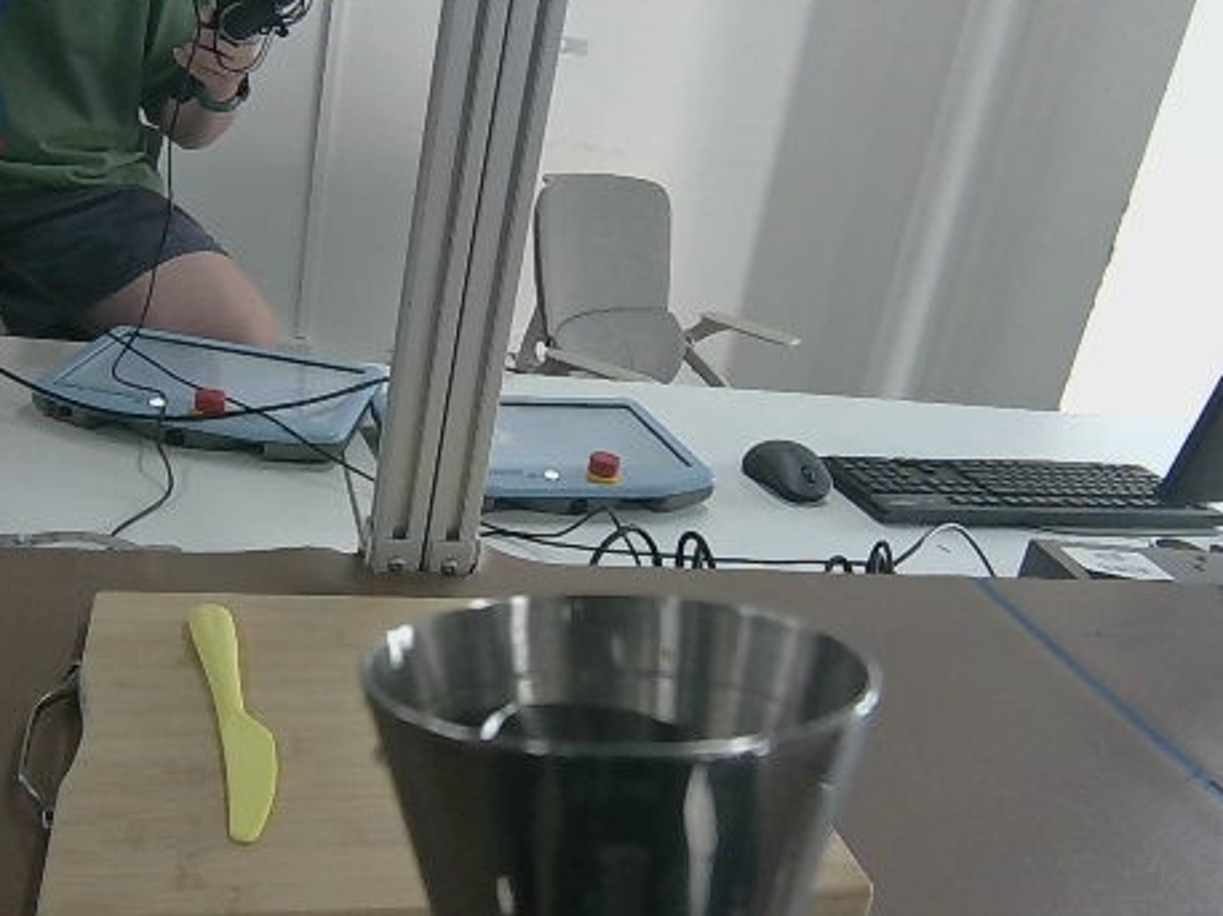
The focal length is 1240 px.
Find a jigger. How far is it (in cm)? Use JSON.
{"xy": [623, 765], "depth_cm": 17.7}
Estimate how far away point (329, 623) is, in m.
0.652
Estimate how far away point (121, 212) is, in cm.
155.0
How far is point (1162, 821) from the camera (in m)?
0.626
